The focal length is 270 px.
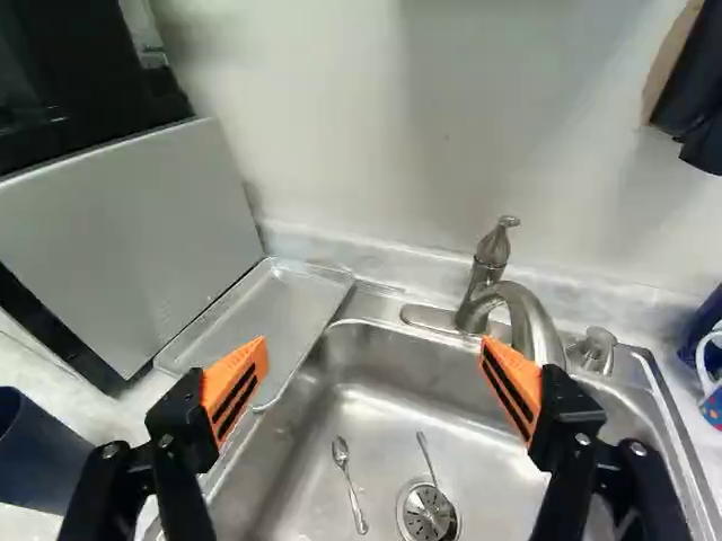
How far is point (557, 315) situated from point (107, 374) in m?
0.76

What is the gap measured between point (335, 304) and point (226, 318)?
8.66 inches

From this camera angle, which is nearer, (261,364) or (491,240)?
(261,364)

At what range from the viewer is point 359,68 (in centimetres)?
40.7

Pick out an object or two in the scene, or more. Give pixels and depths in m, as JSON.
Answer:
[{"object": "spoon", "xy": [342, 453], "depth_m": 0.544}]

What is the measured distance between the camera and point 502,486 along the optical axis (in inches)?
19.73

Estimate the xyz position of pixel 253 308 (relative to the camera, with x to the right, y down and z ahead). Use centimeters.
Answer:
(-24.5, 5.3, 56.2)

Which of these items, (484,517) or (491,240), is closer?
(491,240)

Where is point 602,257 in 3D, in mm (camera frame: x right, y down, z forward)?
(399, -44, 460)

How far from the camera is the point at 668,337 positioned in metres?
0.47

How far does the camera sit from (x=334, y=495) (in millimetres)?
501

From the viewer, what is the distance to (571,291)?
489 mm

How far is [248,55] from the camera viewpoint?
17.45 inches

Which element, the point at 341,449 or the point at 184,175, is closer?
the point at 184,175

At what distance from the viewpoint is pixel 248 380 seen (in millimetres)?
158

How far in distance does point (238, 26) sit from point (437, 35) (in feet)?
1.04

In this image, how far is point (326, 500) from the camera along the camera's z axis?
1.621 feet

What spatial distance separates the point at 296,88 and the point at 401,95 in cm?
18.2
